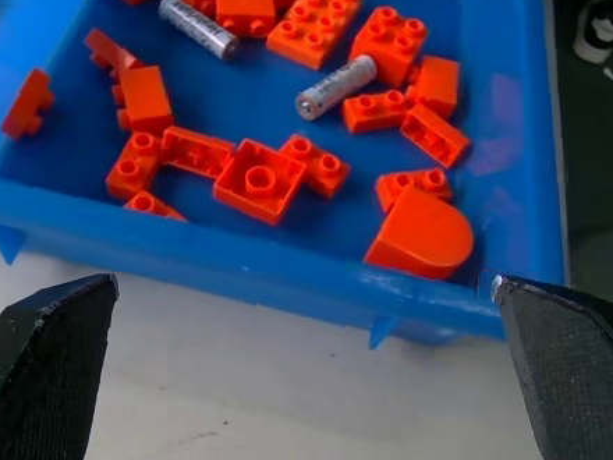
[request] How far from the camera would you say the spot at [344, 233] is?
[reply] approximately 231 mm
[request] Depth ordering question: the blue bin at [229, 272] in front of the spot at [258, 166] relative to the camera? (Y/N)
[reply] Y
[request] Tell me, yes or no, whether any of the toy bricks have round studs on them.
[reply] Yes, several of the bricks have round studs.
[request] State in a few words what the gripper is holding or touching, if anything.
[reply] Nothing; the gripper is empty.
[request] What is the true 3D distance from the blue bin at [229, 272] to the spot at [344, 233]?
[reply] approximately 79 mm
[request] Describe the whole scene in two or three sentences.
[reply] A blue plastic bin sits on a pale surface, holding scattered orange-red toy building bricks and two silvery batteries. Two dark, textured gripper fingers reach in from the lower left and lower right. A dark area with a partly visible light-coloured object is at the upper right.
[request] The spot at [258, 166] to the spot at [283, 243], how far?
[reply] approximately 36 mm
